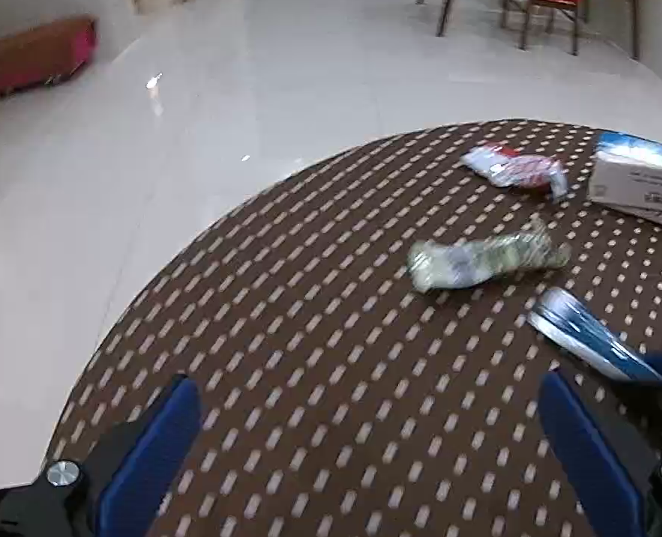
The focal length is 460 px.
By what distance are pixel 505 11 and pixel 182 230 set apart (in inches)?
103.78

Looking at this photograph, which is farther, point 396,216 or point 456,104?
point 456,104

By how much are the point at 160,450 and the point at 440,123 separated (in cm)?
183.3

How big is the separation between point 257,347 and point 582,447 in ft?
0.458

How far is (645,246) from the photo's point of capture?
0.218 m

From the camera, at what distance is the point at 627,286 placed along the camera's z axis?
200mm

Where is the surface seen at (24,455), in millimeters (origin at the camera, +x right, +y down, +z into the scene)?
(-728, 441, 846)

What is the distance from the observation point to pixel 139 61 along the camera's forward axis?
2.428 m

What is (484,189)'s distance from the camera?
10.17 inches

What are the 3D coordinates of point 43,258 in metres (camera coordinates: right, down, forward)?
(-0.931, -0.023, 1.287)

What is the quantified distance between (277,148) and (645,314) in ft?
5.165

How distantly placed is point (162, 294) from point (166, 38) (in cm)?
310.7

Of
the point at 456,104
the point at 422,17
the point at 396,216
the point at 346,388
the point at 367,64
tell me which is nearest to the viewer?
the point at 346,388

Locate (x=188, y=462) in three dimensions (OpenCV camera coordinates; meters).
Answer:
(-0.055, 0.073, 0.158)

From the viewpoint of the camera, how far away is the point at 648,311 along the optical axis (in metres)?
0.188

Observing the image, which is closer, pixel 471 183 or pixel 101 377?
pixel 101 377

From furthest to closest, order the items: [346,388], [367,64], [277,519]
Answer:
[367,64] > [346,388] > [277,519]

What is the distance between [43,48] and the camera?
2112mm

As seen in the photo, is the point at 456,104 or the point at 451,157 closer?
the point at 451,157

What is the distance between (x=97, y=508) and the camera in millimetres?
68

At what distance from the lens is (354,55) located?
2277mm

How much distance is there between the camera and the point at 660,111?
193.2 centimetres

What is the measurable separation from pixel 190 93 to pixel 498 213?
2102mm
